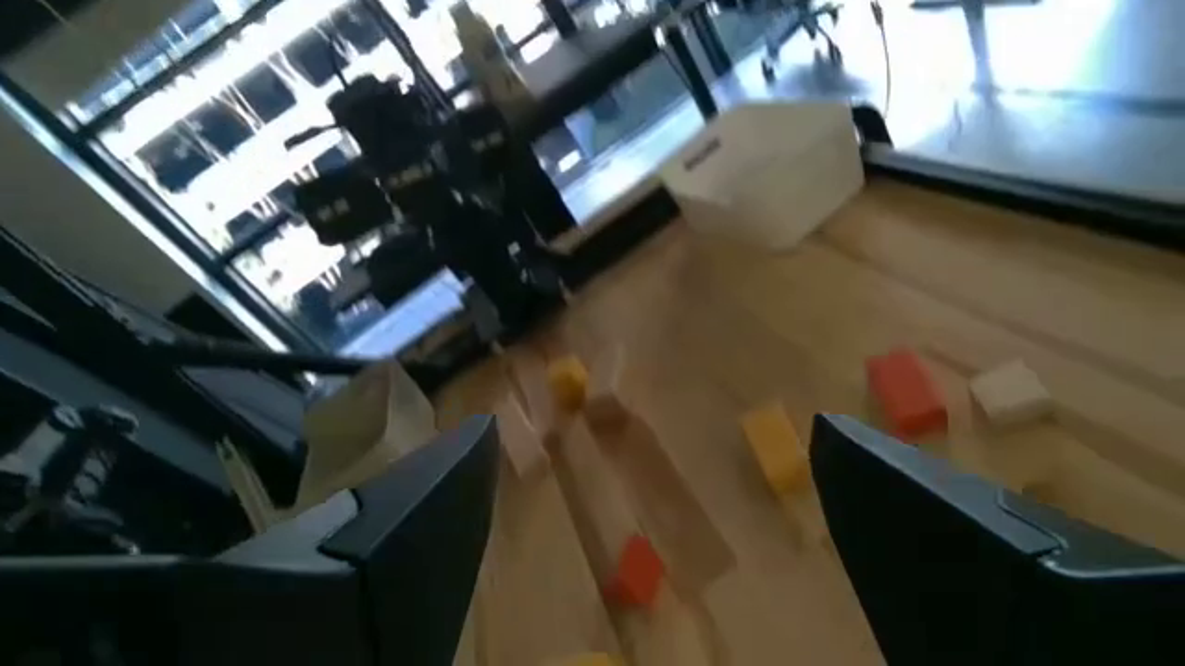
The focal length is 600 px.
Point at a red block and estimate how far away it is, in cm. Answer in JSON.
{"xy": [898, 378], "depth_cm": 37.4}
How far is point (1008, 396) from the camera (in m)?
0.336
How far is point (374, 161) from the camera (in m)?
0.502
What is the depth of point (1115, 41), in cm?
199.8
